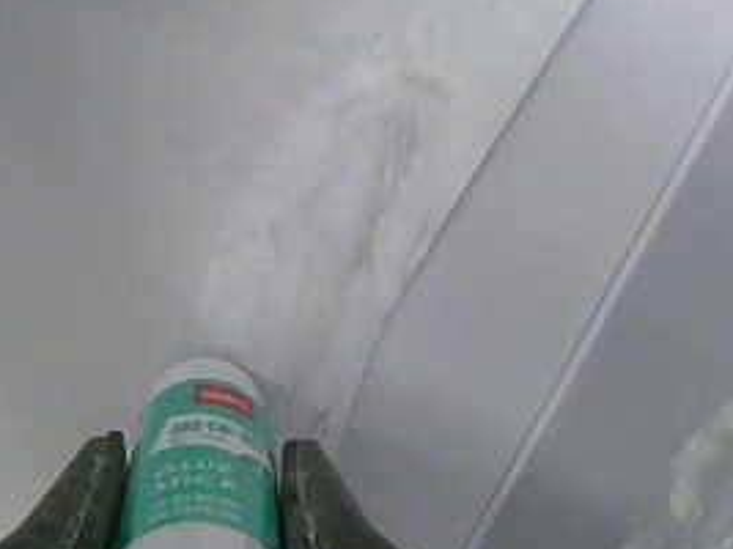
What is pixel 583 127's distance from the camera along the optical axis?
0.15 meters

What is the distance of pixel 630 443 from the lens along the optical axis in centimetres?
16.6

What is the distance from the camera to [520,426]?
0.17m

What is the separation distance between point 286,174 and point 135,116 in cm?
2.4

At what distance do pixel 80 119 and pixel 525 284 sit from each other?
0.07 meters

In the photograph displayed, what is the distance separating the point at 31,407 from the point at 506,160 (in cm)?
8.4

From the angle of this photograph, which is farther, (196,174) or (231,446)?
(196,174)

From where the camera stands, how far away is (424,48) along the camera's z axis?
15.4 centimetres

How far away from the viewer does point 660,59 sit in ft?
0.50

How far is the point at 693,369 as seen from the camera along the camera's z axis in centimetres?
16.3

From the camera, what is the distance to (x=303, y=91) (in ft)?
0.51

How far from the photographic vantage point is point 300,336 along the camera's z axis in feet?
0.54

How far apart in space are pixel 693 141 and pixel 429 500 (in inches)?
2.59

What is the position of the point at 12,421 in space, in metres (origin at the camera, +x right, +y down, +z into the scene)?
(-0.058, 0.024, 0.171)

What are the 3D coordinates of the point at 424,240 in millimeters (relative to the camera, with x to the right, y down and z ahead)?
(8, -5, 160)

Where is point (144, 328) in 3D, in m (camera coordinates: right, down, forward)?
(-0.035, 0.008, 0.166)

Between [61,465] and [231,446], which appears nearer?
[231,446]

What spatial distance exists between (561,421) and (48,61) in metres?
0.09

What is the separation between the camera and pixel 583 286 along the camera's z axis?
0.527ft
